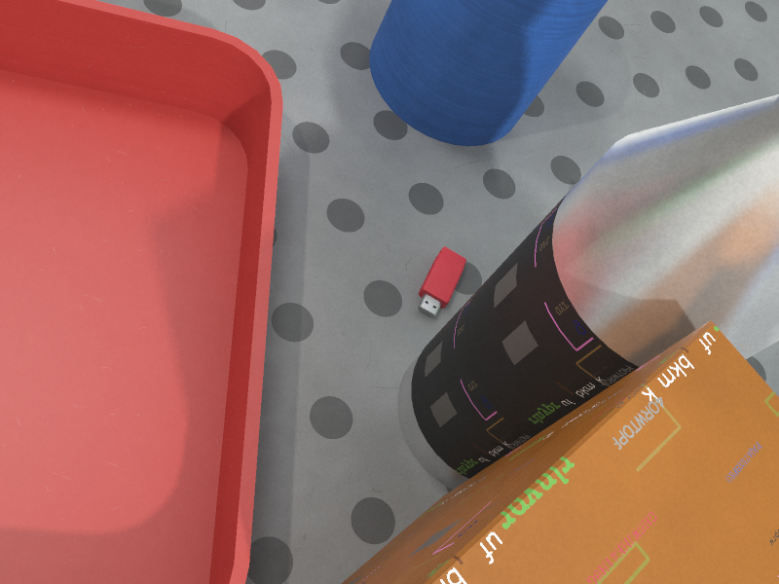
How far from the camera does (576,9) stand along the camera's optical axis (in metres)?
0.33

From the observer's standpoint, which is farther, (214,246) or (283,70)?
(283,70)

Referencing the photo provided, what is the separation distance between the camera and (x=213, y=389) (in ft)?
1.00

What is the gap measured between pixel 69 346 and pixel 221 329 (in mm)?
52

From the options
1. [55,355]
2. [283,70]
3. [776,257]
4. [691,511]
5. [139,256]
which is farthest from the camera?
[283,70]

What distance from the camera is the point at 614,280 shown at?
0.21 metres

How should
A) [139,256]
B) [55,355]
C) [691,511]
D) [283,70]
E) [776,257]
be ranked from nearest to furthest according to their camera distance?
[691,511] → [776,257] → [55,355] → [139,256] → [283,70]

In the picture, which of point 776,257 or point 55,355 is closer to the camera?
point 776,257

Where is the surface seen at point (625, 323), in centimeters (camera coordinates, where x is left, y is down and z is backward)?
(-5.7, 0.8, -21.2)

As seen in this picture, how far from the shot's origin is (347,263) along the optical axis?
13.80 inches

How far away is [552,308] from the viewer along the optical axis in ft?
0.75

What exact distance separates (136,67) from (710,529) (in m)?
0.26

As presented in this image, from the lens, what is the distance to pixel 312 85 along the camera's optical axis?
38.7cm

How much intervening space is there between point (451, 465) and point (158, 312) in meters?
0.12

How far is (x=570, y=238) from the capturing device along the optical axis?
0.726ft

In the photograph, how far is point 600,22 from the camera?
1.560 ft

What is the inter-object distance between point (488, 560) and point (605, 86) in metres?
0.35

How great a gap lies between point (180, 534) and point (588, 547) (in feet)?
0.54

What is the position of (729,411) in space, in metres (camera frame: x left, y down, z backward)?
(-0.070, 0.025, -0.180)

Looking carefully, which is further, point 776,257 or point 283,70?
point 283,70

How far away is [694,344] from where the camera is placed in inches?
7.28

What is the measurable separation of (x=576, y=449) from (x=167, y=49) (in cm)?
23.2

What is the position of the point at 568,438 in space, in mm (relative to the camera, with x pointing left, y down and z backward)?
(-38, 31, -184)
